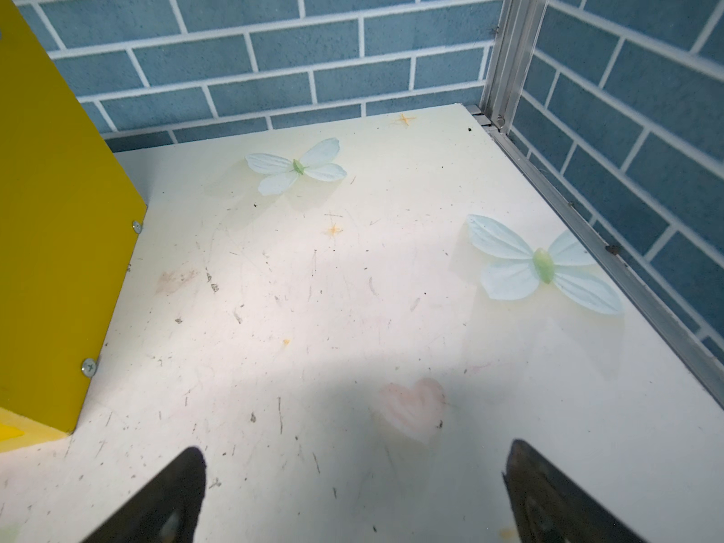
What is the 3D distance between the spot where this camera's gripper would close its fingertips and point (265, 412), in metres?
0.088

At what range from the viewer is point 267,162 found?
32.6 centimetres

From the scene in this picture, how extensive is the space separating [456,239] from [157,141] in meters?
0.380

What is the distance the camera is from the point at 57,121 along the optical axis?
0.194 m

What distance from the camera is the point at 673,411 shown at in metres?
0.160

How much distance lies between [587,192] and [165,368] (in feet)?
1.283

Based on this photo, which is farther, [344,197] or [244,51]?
[244,51]

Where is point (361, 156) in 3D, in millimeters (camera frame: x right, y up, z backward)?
(-1, 111, -326)

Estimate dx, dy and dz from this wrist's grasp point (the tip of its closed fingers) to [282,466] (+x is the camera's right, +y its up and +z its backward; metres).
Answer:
(-0.035, -0.037, -0.055)

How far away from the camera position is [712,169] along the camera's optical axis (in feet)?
0.713

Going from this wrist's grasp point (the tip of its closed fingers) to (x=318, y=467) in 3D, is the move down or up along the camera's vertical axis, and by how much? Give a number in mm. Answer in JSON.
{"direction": "down", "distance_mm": 36}

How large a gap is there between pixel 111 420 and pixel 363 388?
142 millimetres

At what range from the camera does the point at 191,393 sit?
171 mm

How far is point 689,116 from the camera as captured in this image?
0.742 feet

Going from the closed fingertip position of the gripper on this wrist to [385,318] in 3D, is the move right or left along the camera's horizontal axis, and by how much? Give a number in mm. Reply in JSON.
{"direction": "right", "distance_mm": 20}

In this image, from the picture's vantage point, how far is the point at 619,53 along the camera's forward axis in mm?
269

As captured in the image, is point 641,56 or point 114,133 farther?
point 114,133

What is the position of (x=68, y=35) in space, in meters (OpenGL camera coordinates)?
(-0.293, 0.220, -0.303)

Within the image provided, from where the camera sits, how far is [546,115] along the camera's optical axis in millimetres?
361

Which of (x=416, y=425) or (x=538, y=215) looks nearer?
(x=416, y=425)

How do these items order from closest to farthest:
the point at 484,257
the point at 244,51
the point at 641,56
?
1. the point at 484,257
2. the point at 641,56
3. the point at 244,51

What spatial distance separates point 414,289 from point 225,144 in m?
0.283

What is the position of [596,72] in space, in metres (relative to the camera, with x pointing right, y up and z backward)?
(0.209, 0.168, -0.293)

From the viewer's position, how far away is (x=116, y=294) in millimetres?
215

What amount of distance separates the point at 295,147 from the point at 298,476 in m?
0.300

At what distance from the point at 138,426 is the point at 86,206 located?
0.145m

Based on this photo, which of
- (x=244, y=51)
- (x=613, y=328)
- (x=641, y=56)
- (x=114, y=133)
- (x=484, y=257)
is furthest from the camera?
(x=114, y=133)
